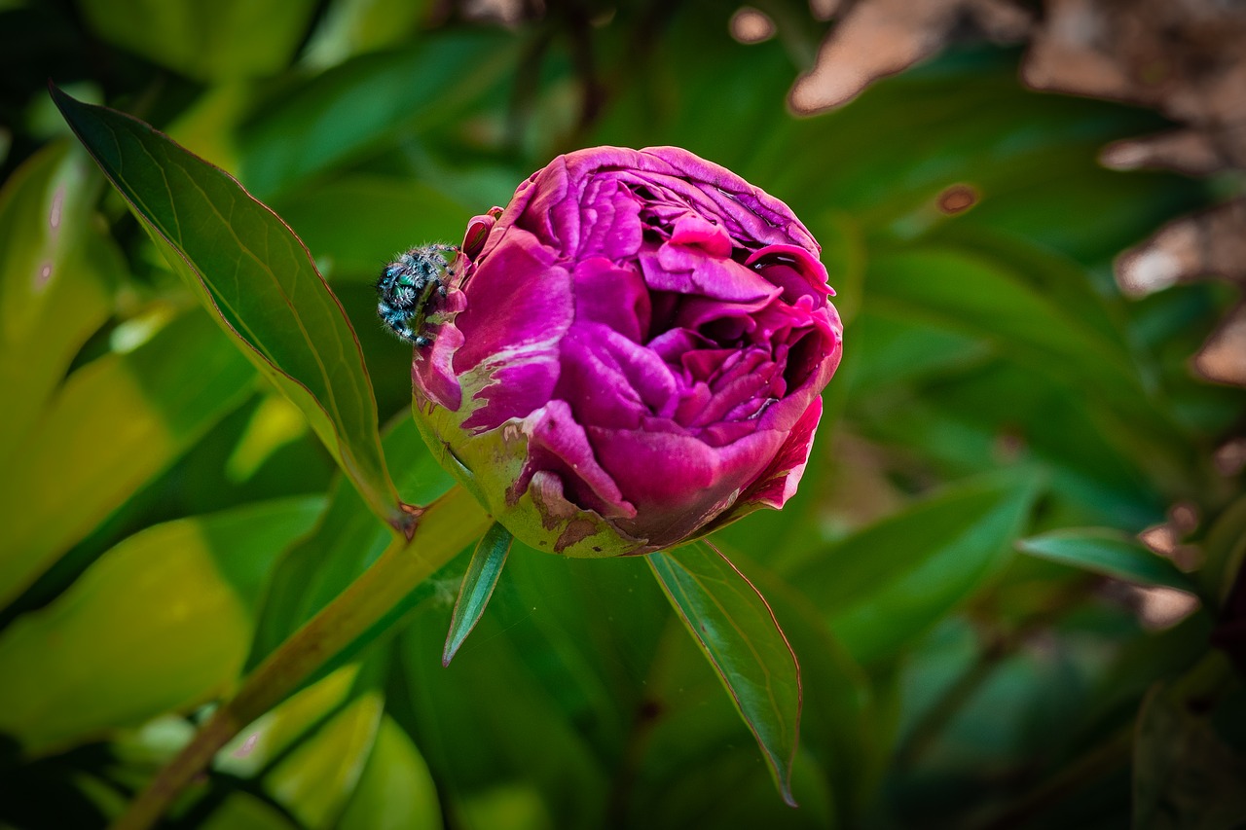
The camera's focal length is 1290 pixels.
**What's the depth of the spider on flower bud at (414, 289) in this frame?**
0.154 m.

**What's the depth of the narrow green leaf at (247, 283) in this frame?**
0.161 m.

**What's the depth of the peony bud at (628, 353) in this frame?**
0.136 m.

**What gripper opening do I need for the spider on flower bud at (414, 289)?**
0.007 m.

**I'm curious how wide the peony bud at (628, 353) is.**
0.047 m.

**Roughly how long would you say the spider on flower bud at (414, 289) is?**
0.012 m.

